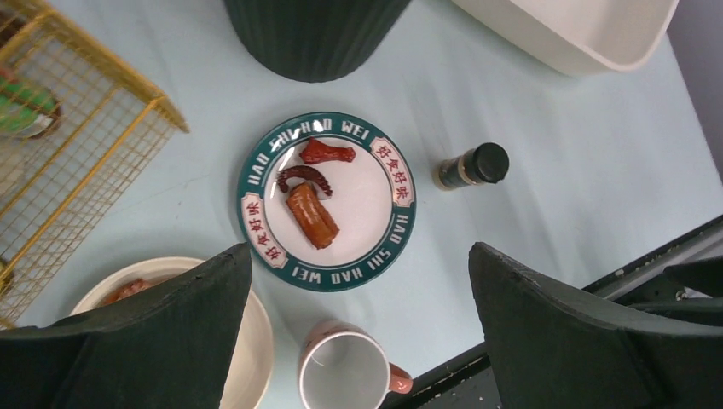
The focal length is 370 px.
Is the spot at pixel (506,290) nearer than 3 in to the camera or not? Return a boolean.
False

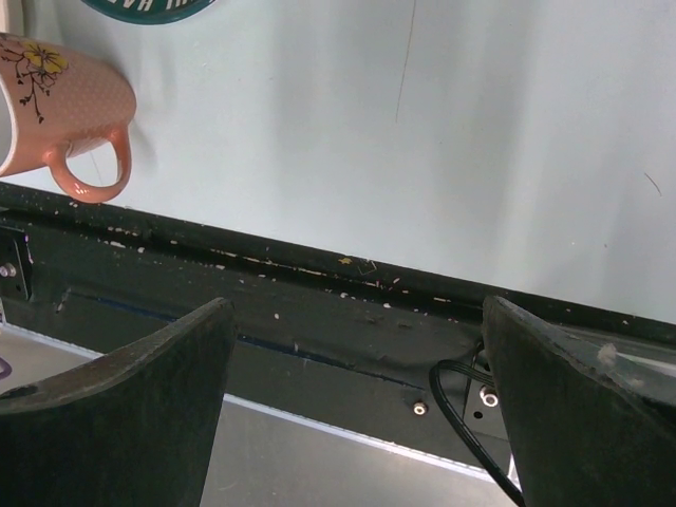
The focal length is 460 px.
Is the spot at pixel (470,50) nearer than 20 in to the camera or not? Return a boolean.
True

